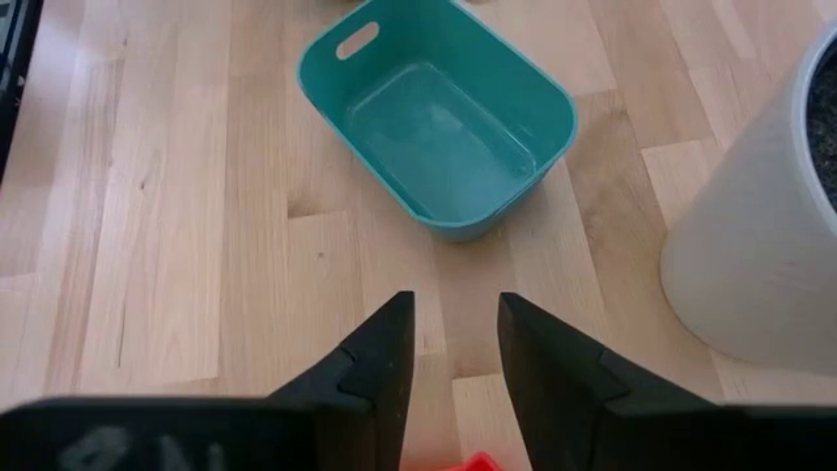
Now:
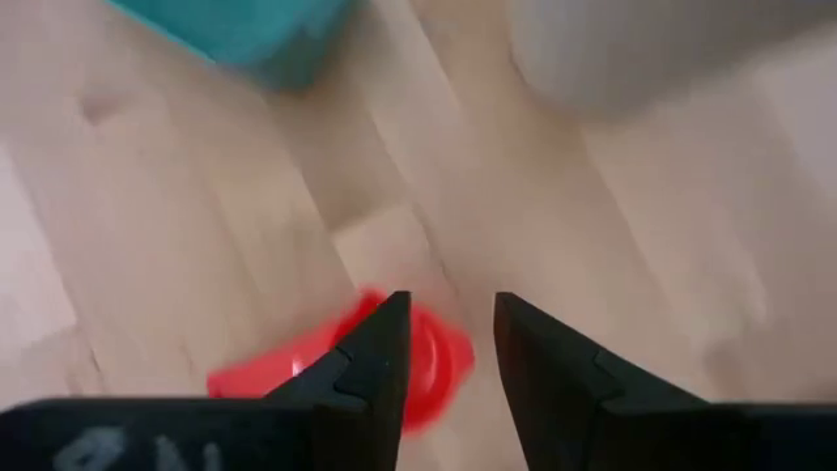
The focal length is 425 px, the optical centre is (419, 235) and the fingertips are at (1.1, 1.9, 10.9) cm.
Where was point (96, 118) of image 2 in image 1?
[293, 213]
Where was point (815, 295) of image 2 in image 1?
out of view
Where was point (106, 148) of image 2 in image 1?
[293, 242]
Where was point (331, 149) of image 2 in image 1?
[474, 300]
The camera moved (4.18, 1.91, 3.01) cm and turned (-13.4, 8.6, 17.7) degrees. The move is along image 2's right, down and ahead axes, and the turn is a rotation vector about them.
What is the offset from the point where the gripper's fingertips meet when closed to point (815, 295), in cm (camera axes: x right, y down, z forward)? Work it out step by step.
In image 1: out of view, so can't triangulate
Depth by eye: about 20.2 cm
Right of the camera: about 19.1 cm
Down from the camera: about 2.9 cm
Offset = (right, down, depth) - fingertips = (19.1, 2.9, 20.2) - (1.1, 1.9, 10.9) = (18.0, 1.0, 9.3) cm
Would the fingertips close on that exact spot? no
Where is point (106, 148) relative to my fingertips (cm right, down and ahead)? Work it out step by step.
In image 1: (293, 242)
Lens distortion: small
Corrected for the turn = (293, 242) rotated by (13.4, -8.6, -17.7) degrees = (211, 192)
Shift in x = 211 - 106 = 105 px
Pixels from centre = 211 - 419 = -208 px
Depth = (focal length * move right - pixels from centre * move ahead) / shift = (425 * 4.18 - (-208) * 3.01) / 105 = (1776.5 - (-626.08)) / 105 = 2402.58 / 105 = 22.9 cm
Right of the camera: about -17.1 cm
Down from the camera: about -4.8 cm
Offset = (right, down, depth) - fingertips = (-17.1, -4.8, 22.9) - (1.1, 1.9, 10.9) = (-18.2, -6.7, 12.0) cm
Would the fingertips close on that exact spot? no
